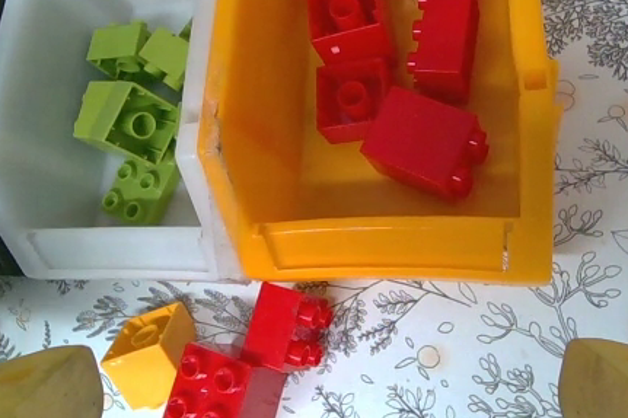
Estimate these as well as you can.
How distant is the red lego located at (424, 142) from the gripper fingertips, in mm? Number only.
145
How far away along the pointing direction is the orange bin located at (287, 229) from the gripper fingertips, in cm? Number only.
11.9
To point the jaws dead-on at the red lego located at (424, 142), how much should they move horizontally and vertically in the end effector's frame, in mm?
right: 40, then down: 20
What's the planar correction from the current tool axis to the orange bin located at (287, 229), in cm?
left: 1.4, then down: 4.9
